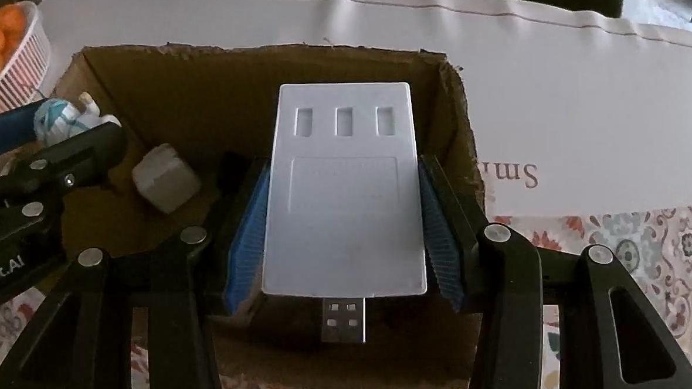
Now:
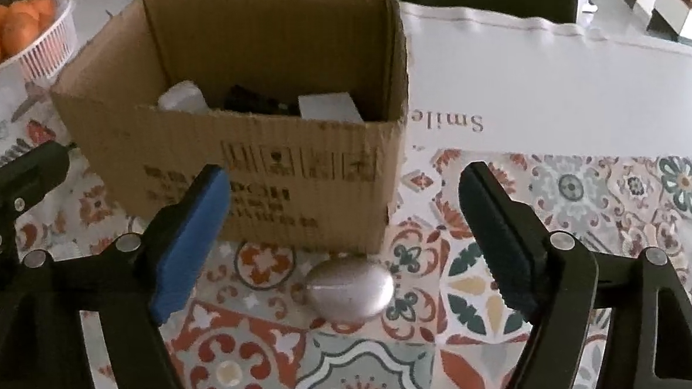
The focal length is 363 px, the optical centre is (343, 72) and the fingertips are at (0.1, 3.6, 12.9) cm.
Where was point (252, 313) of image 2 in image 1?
out of view
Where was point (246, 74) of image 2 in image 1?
[238, 140]
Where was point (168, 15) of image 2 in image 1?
[126, 76]
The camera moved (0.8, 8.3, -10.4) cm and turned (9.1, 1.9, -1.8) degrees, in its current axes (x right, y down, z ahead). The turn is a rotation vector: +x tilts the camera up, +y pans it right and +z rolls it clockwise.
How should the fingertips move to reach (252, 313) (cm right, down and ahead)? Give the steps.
Match in image 1: out of view, so can't triangulate
Estimated depth ~ 21.8 cm
Right of the camera ~ -6.7 cm
Down from the camera ~ 17.8 cm
From the fingertips = (right, down, depth) - fingertips = (-6.7, 17.8, 21.8) - (0.1, 3.6, 12.9) = (-6.8, 14.2, 8.9) cm
Is that point where the fingertips would close? no
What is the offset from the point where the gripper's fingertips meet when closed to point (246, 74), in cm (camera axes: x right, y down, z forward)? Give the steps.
Match in image 1: (238, 140)
Lens distortion: small
With the camera's turn undone = (238, 140) rotated by (-9.1, -1.9, 1.8) degrees = (217, 199)
Shift in y = 199 - 74 = 125 px
Pixels from centre = 199 - 72 = 127 px
Depth = (focal length * move down - pixels from centre * move ahead) / shift = (363 * 8.3 - 127 * (-10.4)) / 125 = (3012.9 - (-1320.8)) / 125 = 4333.7 / 125 = 34.7 cm
Right of the camera ~ -9.5 cm
Down from the camera ~ 0.2 cm
From the fingertips = (right, down, depth) - fingertips = (-9.5, 0.2, 34.7) - (0.1, 3.6, 12.9) = (-9.6, -3.4, 21.8) cm
Is that point where the fingertips would close? no
